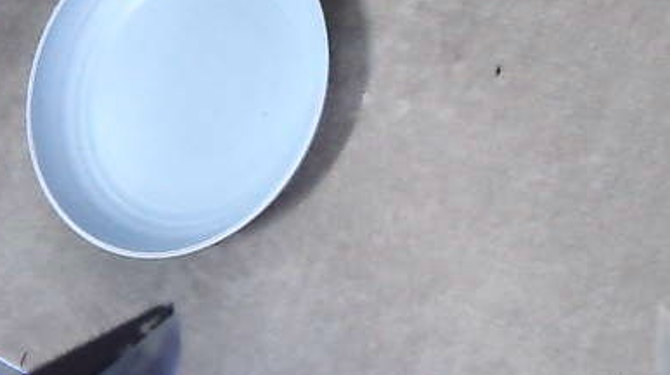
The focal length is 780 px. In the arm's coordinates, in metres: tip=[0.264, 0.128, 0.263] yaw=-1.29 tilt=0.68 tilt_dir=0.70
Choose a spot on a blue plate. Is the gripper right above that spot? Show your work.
Blue plate: at (180, 78)
Where the gripper would land: (599, 355)
Error right in the image: about -0.239 m
Error up in the image: about 0.161 m
Image right, in the arm's axes = (cos(yaw), sin(yaw)) = (cos(-1.29), sin(-1.29)) = (0.277, -0.961)
Image up, in the arm's axes = (-sin(yaw), cos(yaw)) = (0.961, 0.277)
Move = error right * image right + error up * image up = -0.239 * (0.277, -0.961) + 0.161 * (0.961, 0.277) = (0.089, 0.274) m
New position = tip + move = (0.264, 0.128) + (0.089, 0.274) = (0.353, 0.402) m
Length of the move = sqrt(0.089^2 + 0.274^2) = 0.288 m
Lined up (within 0.02 m)? 0.288 >= 0.02, so no
